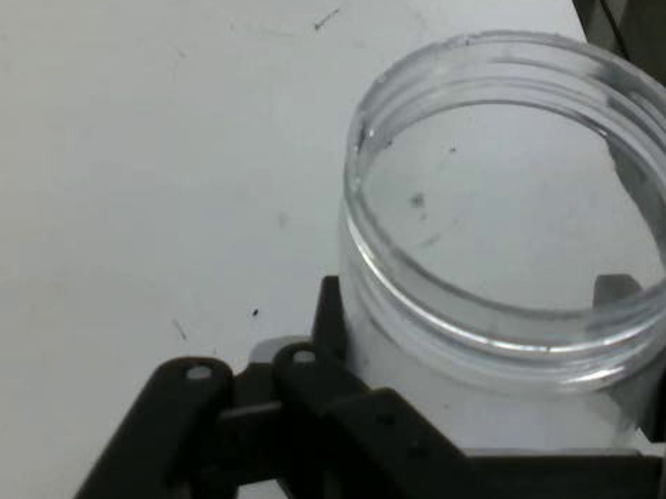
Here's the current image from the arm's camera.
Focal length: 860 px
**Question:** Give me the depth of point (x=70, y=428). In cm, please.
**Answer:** 32.0

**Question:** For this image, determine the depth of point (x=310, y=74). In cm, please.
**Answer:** 44.5

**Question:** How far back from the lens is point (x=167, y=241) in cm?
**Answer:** 37.5

